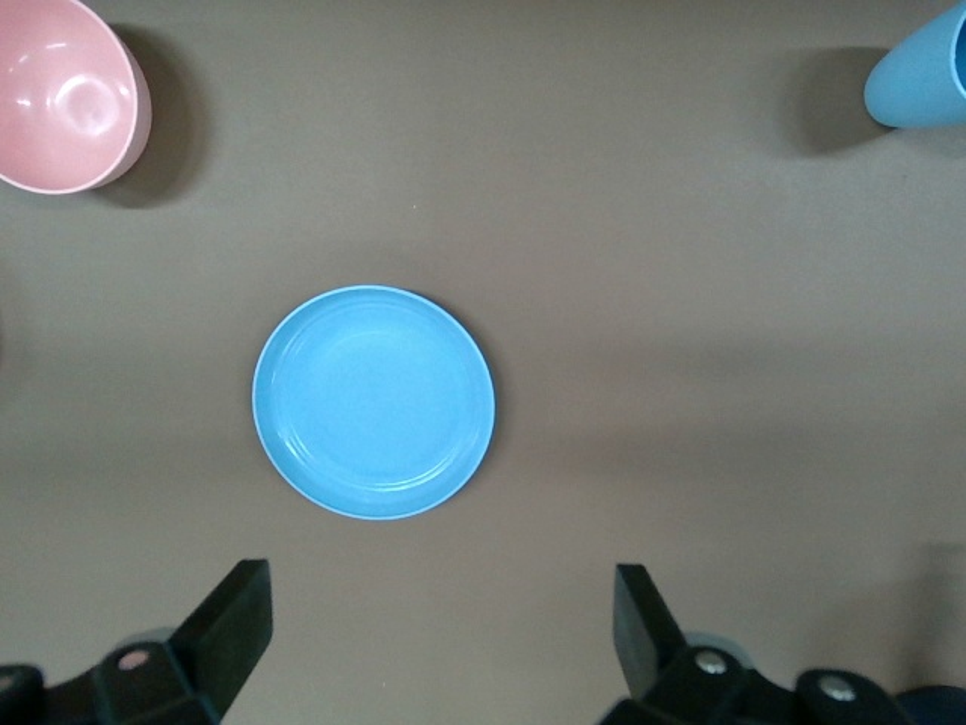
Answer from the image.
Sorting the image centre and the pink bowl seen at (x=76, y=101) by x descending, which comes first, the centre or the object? The centre.
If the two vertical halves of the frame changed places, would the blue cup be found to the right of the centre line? No.
